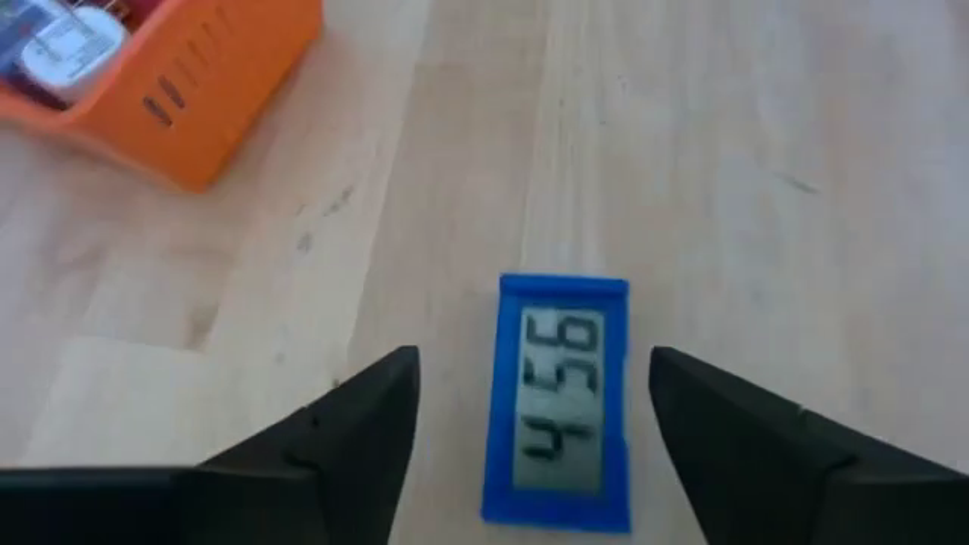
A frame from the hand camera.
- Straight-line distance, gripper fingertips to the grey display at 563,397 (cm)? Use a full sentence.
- The separation between the fingertips and the grey display at 563,397 measures 1.0 centimeters.
